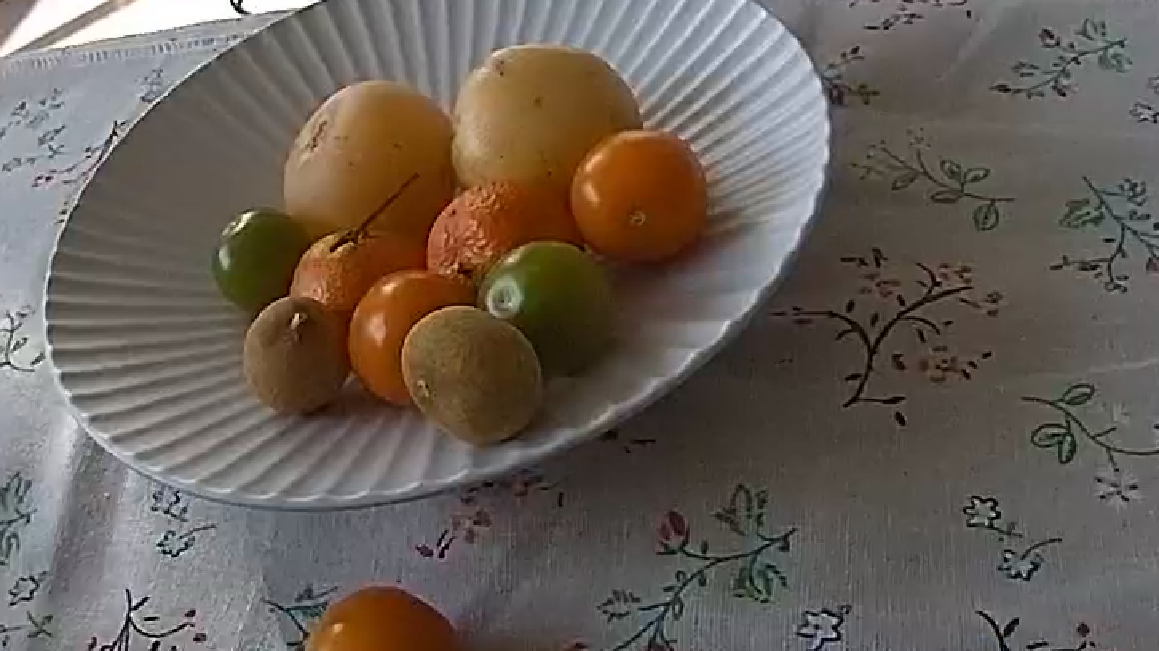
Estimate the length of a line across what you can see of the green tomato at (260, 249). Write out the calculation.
True size ≈ 2.5 cm
Opposite edges: (236, 304), (277, 211)
Apparent size = sqrt((277 - 236)^2 + (304 - 211)^2) = 102 px
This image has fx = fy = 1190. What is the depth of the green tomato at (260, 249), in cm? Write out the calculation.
Depth = focal length * true size / apparent size = 1190 * 2.5 / 102 = 29.2 cm
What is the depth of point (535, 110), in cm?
27.6
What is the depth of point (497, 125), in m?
0.277
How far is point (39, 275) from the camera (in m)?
0.341
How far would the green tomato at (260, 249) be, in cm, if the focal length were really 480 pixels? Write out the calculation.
Depth = focal length * true size / apparent size = 480 * 2.5 / 102 = 11.8 cm
